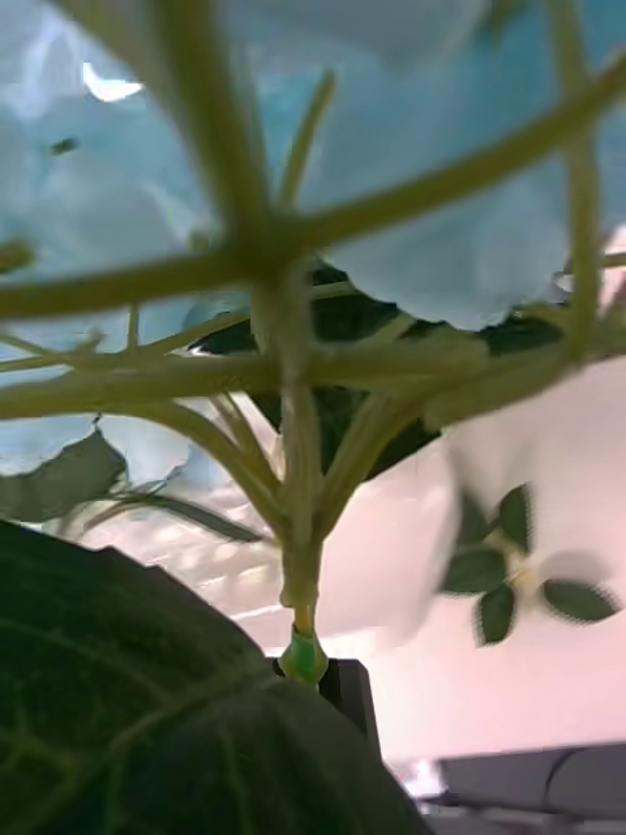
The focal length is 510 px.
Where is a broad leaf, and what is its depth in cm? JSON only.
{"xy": [566, 598], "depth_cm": 31.2}
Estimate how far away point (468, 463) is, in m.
0.311
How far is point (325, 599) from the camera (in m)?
0.355
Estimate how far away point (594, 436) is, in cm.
29.6
